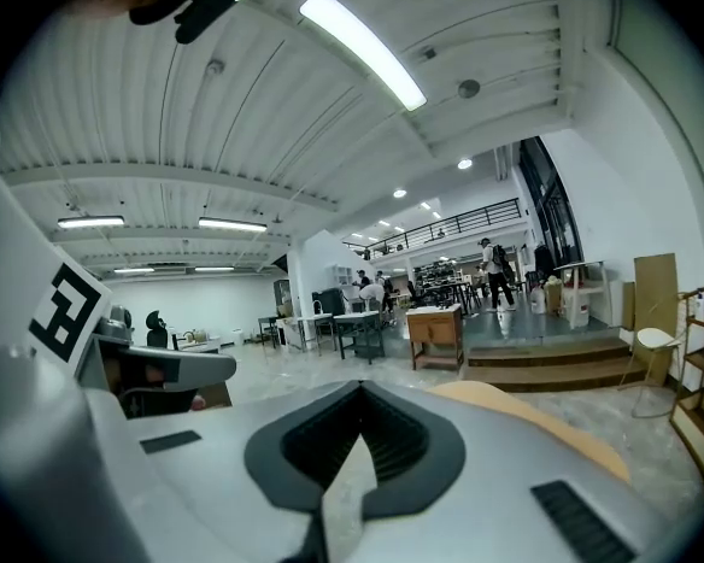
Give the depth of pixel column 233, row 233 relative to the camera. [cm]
353.0 centimetres

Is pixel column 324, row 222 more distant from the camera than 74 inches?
yep

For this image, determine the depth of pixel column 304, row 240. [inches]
173.3 inches

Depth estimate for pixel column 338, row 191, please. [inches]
116.0 inches

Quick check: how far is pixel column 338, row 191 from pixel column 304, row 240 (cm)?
180.7 centimetres

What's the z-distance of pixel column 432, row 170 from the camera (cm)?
221.9 centimetres

